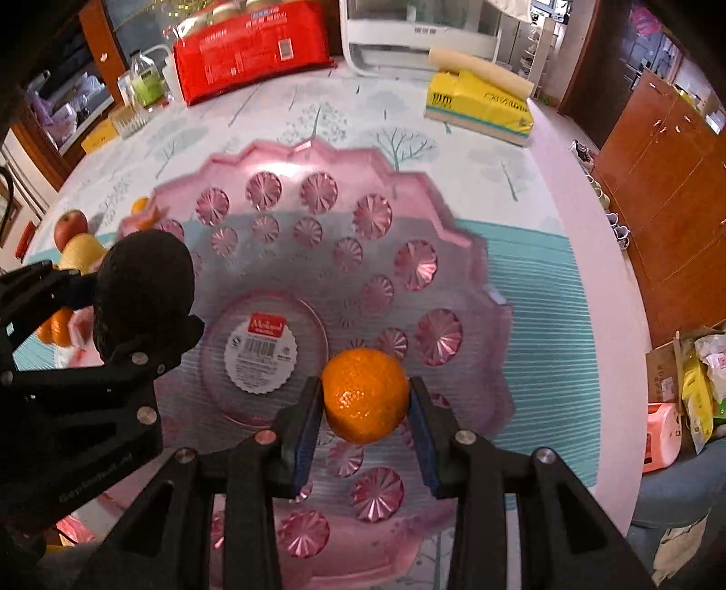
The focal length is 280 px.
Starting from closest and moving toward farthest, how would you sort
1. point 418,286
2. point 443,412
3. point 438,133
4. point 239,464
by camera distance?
point 239,464
point 443,412
point 418,286
point 438,133

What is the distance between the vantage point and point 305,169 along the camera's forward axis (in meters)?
0.169

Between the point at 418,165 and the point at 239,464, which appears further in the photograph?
the point at 418,165

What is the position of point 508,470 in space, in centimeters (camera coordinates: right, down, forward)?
(4.2, 4.6, 6.3)

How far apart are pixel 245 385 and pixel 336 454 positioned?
0.075 m

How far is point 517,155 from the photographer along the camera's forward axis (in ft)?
0.843

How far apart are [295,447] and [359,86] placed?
0.465 m

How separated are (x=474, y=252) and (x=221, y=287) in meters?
0.174

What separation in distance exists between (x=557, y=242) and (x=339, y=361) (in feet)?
0.769

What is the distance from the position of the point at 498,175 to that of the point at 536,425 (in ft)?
0.788

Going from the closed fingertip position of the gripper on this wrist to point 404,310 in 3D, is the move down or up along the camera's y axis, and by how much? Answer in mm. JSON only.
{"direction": "up", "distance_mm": 38}

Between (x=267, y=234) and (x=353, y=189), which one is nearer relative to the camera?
(x=353, y=189)

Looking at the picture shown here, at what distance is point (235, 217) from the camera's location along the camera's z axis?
18.3 centimetres

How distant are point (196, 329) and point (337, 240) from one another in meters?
0.105

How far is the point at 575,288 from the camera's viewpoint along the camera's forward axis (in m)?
0.192

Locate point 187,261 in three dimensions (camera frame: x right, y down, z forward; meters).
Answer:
(-0.082, -0.023, 0.108)

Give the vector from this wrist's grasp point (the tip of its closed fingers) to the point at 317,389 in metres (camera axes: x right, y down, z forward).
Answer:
(-0.019, -0.006, -0.023)

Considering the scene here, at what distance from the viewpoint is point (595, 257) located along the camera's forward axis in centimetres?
20.5

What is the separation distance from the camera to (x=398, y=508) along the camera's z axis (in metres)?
0.098

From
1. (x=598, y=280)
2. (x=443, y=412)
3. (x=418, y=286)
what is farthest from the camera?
(x=598, y=280)

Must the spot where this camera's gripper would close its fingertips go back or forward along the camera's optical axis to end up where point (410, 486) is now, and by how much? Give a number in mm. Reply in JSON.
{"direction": "back", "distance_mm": 25}

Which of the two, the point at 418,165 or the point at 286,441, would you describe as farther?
the point at 418,165

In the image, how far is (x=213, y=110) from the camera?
1.079 ft

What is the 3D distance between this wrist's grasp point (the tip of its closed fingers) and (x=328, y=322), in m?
0.063

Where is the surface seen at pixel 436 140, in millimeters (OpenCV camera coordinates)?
(82, -195, 263)

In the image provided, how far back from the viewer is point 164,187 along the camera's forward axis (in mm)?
154

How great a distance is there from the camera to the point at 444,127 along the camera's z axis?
274 millimetres
